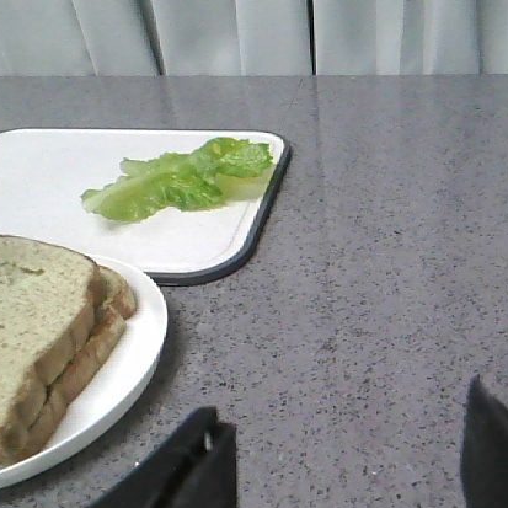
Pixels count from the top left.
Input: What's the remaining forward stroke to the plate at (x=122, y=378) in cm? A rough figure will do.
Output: 19 cm
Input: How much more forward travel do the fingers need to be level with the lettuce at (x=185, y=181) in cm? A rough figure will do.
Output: 38 cm
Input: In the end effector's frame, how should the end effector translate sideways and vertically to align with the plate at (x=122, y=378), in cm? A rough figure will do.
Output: 12 cm to the left and 10 cm down
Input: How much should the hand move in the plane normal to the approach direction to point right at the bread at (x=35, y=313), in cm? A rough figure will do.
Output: 16 cm to the left and 6 cm down
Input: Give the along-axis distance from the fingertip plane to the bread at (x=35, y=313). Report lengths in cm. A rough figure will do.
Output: 20 cm
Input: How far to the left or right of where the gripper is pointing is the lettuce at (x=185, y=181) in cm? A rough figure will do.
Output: 12 cm to the left
